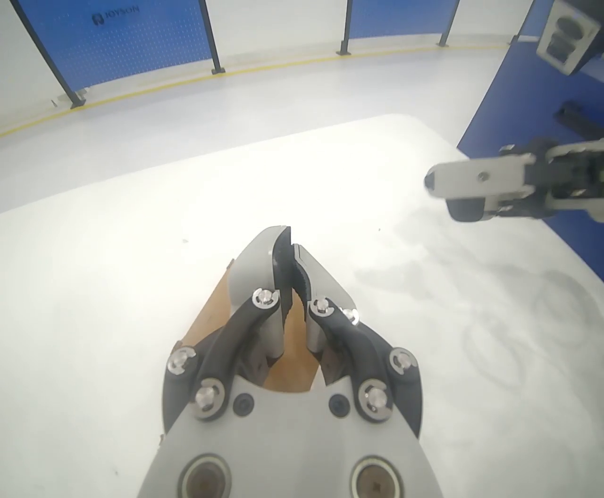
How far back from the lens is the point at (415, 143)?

0.40m

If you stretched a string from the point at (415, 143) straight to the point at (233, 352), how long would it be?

0.47m

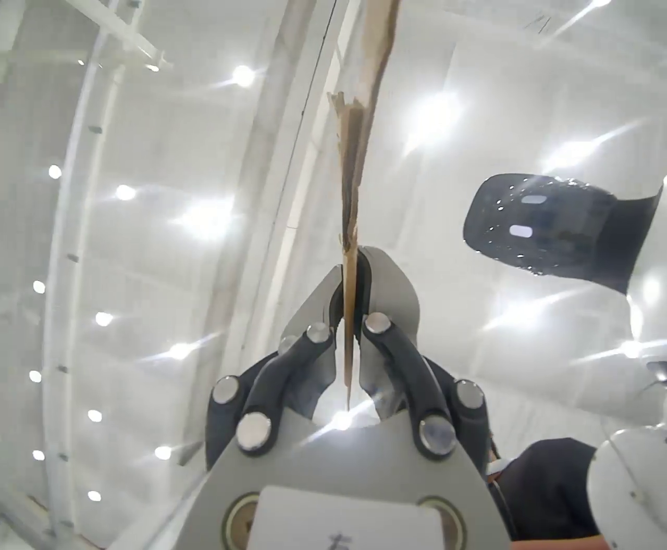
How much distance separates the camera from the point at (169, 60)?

3.34m

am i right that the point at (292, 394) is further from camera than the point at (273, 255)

no

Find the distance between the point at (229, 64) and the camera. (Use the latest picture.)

3.63m

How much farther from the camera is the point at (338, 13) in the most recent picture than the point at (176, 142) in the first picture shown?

1.78m

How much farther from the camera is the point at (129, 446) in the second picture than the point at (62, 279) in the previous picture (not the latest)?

3.53m

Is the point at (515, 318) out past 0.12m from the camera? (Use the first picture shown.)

yes

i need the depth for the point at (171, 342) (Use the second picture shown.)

3.86m

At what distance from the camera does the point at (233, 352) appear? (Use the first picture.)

0.07m

